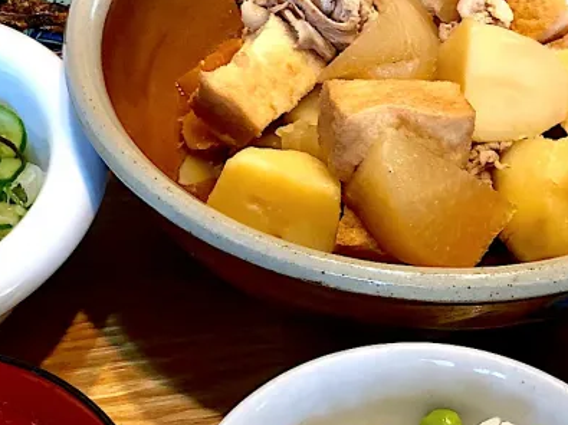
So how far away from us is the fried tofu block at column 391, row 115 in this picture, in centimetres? 34.7 centimeters
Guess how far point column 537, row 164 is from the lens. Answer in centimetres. 35.8 centimeters
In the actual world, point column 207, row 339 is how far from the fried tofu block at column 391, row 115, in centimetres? 8.3 centimeters
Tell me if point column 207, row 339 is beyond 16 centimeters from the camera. yes
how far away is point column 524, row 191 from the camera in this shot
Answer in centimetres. 35.5 centimeters
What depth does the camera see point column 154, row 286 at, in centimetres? 38.8 centimeters
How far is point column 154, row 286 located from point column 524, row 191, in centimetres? 11.0 centimeters
